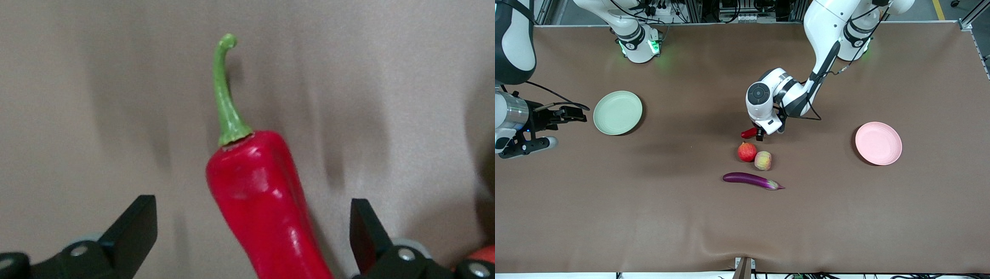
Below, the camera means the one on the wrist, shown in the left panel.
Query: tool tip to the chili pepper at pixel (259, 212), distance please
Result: Roughly 2.9 cm
